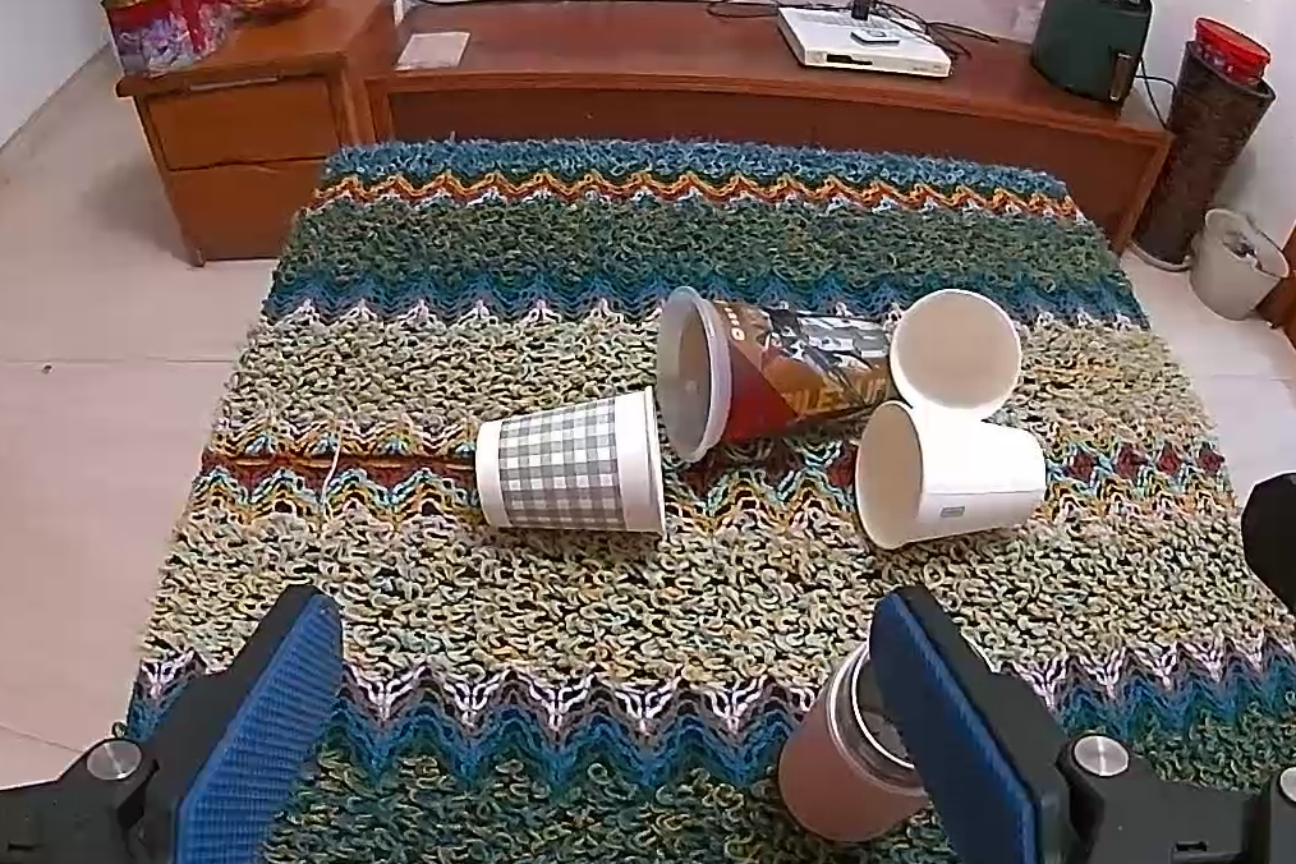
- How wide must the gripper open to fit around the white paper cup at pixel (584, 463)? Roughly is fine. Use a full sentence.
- The breadth of the white paper cup at pixel (584, 463) is about 6 centimeters.
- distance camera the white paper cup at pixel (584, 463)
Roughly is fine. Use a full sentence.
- The scene depth at the white paper cup at pixel (584, 463) is 35 centimeters.
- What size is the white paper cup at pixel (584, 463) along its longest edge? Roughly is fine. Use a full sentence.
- The object referred to as the white paper cup at pixel (584, 463) is roughly 8 centimeters long.
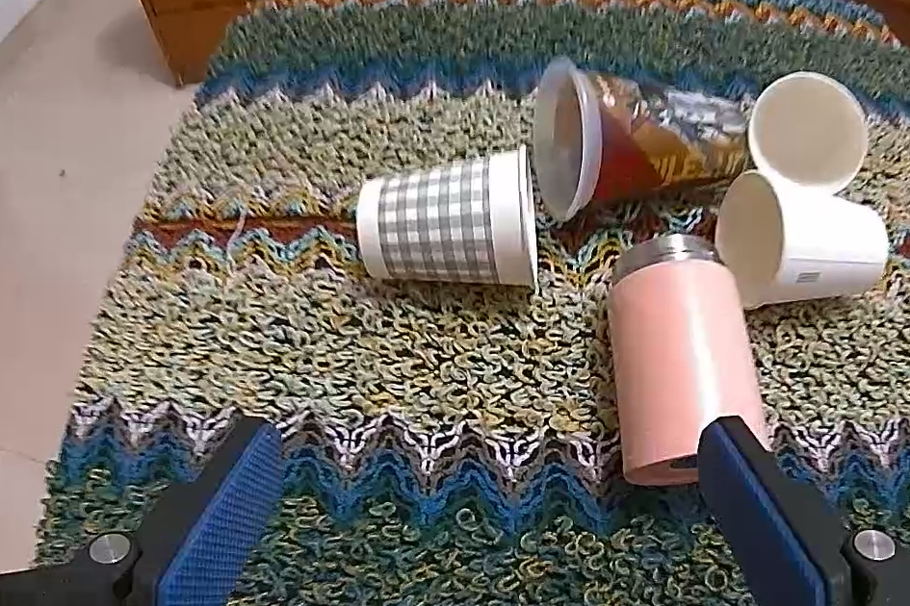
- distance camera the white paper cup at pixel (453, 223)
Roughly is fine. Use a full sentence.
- The scene depth at the white paper cup at pixel (453, 223) is 27 centimeters.
